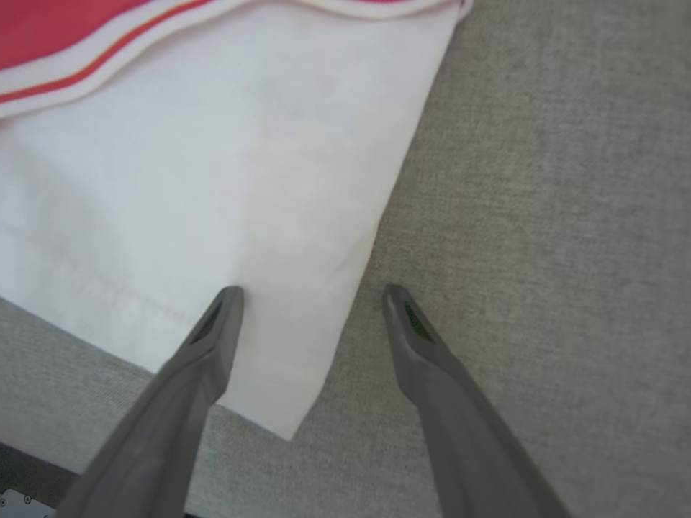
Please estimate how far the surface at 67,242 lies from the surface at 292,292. Approximately 0.074 m.
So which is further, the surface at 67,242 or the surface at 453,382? The surface at 67,242.
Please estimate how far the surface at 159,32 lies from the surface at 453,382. Approximately 0.118 m.
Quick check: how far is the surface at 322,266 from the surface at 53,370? Approximately 0.097 m.
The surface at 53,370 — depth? Approximately 0.109 m.
